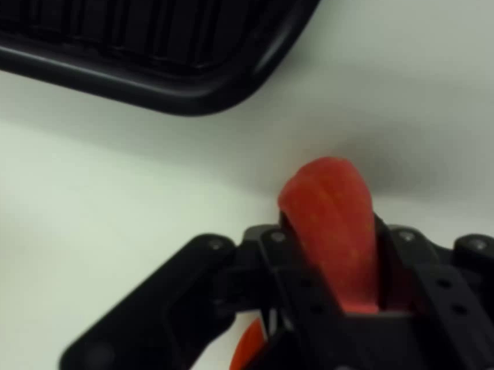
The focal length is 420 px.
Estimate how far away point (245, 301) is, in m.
0.122
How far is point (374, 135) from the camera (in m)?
0.173
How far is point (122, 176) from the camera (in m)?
0.189
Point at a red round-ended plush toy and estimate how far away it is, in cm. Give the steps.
Location: (328, 193)
Edges: (305, 165), (379, 298)
Apparent size = sqrt((379 - 305)**2 + (298 - 165)**2) = 152 px
Real size ~ 5.4 cm
Distance from the camera = focal length * real size / apparent size = 420 * 5.4 / 152 = 14.9 cm
